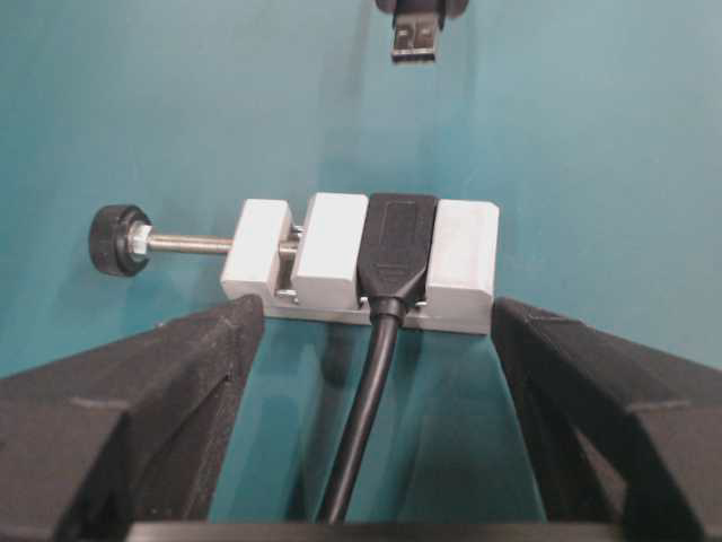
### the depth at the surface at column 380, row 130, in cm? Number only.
21.9

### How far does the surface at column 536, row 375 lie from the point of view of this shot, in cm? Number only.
12.3

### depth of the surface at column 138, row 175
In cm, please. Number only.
22.3

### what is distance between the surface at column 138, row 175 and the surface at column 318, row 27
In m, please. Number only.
0.081

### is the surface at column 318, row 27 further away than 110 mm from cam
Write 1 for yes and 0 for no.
1

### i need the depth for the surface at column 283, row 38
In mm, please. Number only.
248

